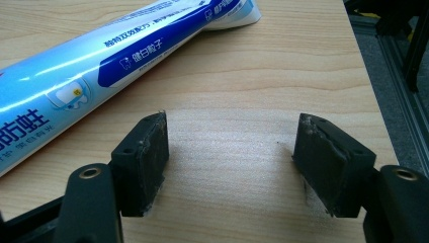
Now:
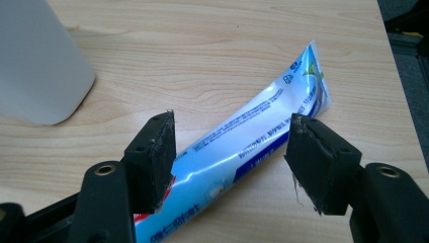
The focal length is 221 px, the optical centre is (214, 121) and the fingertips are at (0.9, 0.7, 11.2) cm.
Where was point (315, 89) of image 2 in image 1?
out of view
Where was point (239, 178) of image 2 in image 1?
[116, 80]
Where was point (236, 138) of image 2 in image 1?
[109, 31]
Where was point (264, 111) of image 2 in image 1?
[161, 9]
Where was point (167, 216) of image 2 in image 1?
out of view
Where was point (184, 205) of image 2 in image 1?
[9, 110]
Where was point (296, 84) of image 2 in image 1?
out of view
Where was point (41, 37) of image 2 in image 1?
out of view
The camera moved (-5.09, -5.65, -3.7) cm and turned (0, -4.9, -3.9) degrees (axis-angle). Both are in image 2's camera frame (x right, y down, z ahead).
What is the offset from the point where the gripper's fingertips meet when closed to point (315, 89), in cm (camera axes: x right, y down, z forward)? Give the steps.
Match in image 1: out of view, so can't triangulate
Depth by eye ≈ 15.6 cm
Right of the camera = (x - centre x) * depth / focal length = (315 - 214) * 15.6 / 221 = 7.1 cm
Down from the camera = (y - centre y) * depth / focal length = (89 - 121) * 15.6 / 221 = -2.3 cm
Offset = (right, down, depth) - fingertips = (7.1, -2.3, 15.6) - (0.9, 0.7, 11.2) = (6.2, -3.0, 4.4) cm
Between the fingers? no
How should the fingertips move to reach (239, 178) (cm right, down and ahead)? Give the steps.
Match in image 1: (116, 80)
Lens distortion: small
Corrected for the turn = (116, 80) rotated by (0, 4.9, 3.9) degrees = (141, 76)
Parallax in y = 76 - 178 = -102 px
Pixels from centre = 76 - 121 = -45 px
Depth = (focal length * move down - pixels from centre * move ahead) / parallax = (221 * (-5.65) - (-45) * (-3.7)) / (-102) = (-1248.65 - 166.5) / (-102) = -1415.15 / (-102) = 13.9 cm
Right of the camera = (x - centre x) * depth / focal length = (239 - 214) * 13.9 / 221 = 1.6 cm
Down from the camera = (y - centre y) * depth / focal length = (178 - 121) * 13.9 / 221 = 3.6 cm
Offset = (right, down, depth) - fingertips = (1.6, 3.6, 13.9) - (0.9, 0.7, 11.2) = (0.7, 2.9, 2.7) cm
Between the fingers? no
